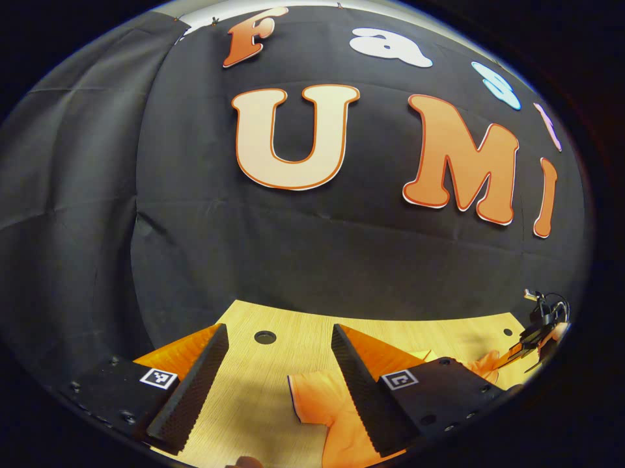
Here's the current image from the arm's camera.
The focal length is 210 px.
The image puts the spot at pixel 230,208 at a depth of 505 mm.
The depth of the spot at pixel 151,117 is 353 mm.
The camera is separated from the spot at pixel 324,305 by 570 mm.
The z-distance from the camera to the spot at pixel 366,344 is 110 mm.
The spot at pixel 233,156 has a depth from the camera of 467 mm.
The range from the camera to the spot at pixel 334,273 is 532 mm.
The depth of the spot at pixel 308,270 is 537 mm.
